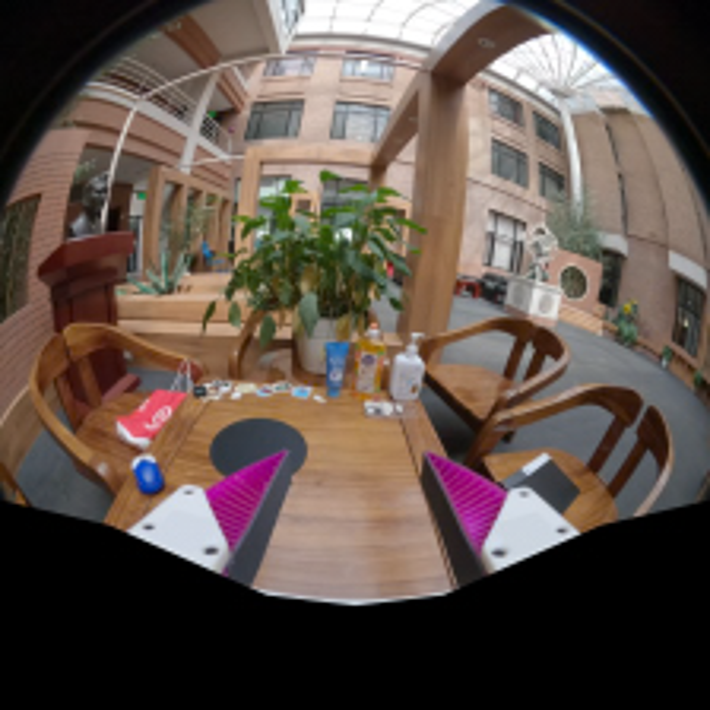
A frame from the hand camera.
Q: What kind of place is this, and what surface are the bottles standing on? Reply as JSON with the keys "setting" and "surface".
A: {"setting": "indoor atrium with a glass roof", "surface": "wooden table"}
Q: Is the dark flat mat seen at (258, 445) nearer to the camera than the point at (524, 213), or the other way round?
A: The dark flat mat seen at (258, 445).
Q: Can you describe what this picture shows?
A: A fisheye view shows two gripper fingers with magenta ridged pads over a table holding bottles, a blue tube, a red and white bag and a dark round mat, with wooden chairs and a large leafy plant nearby.
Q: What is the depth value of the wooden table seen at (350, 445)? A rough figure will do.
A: 0.60 m.
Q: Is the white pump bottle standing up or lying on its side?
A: The white pump bottle is standing upright.
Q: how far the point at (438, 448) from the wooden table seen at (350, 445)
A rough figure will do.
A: 0.21 m.
